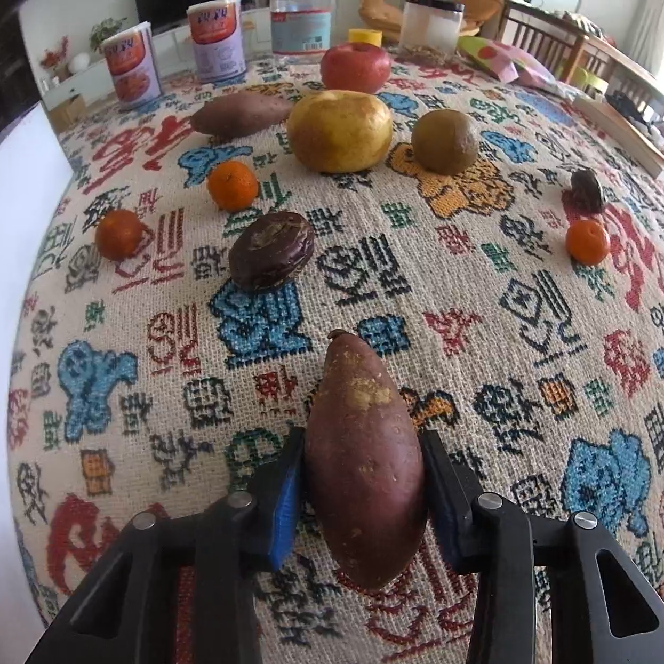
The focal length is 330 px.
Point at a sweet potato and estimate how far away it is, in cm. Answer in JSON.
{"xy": [361, 446], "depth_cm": 9.3}
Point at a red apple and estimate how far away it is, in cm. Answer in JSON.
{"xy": [370, 73], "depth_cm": 21.5}
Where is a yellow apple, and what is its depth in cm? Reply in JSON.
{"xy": [338, 131], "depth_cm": 15.4}
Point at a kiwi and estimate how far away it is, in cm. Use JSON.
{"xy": [445, 138], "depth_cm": 17.4}
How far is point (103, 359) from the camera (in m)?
0.13
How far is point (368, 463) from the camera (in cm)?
9.0
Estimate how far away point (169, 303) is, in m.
0.15
